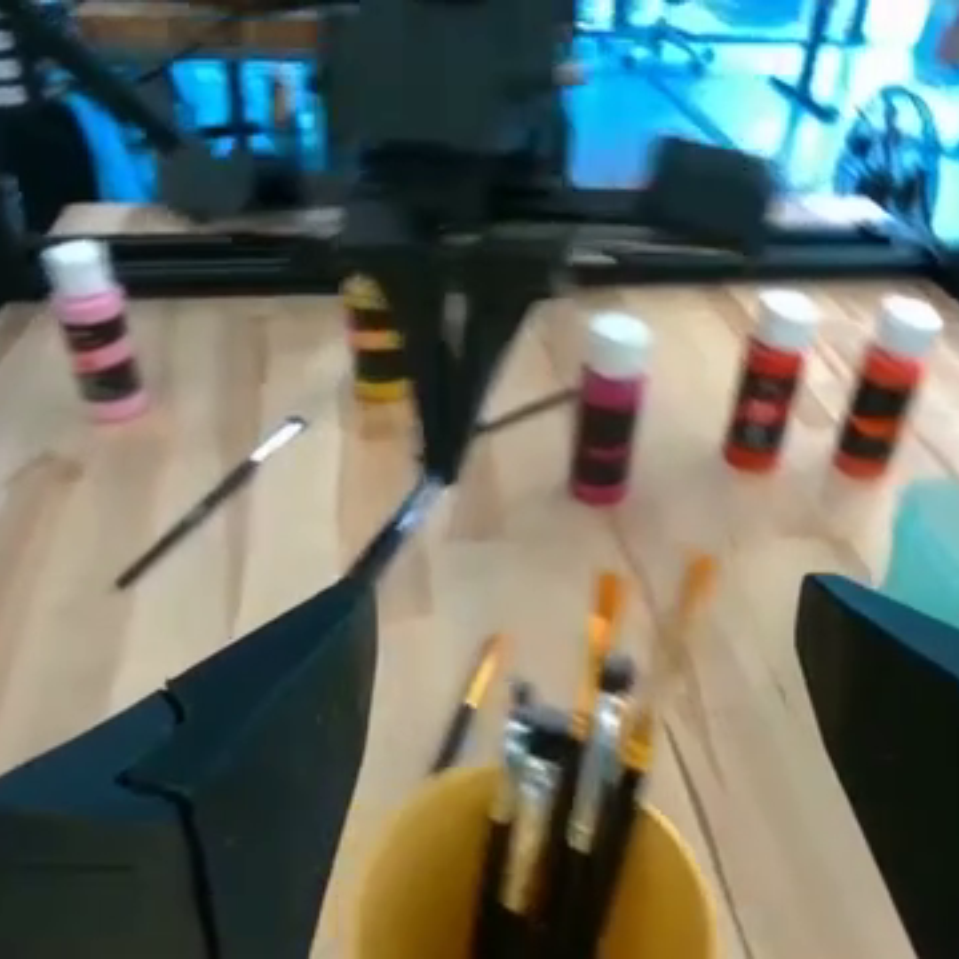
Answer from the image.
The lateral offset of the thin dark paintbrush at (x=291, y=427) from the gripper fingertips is 15 centimetres to the left.
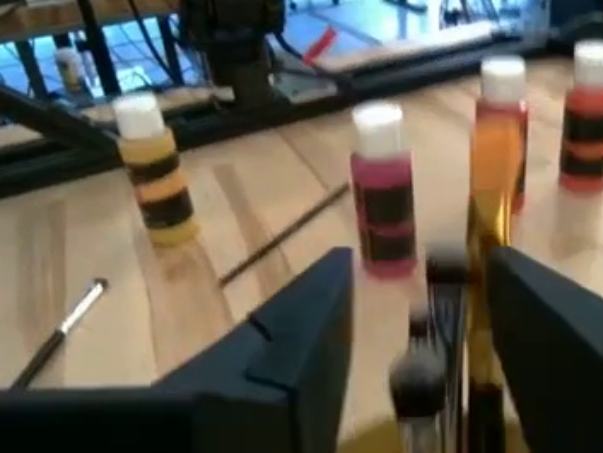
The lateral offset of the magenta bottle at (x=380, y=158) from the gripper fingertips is 1 centimetre to the left.
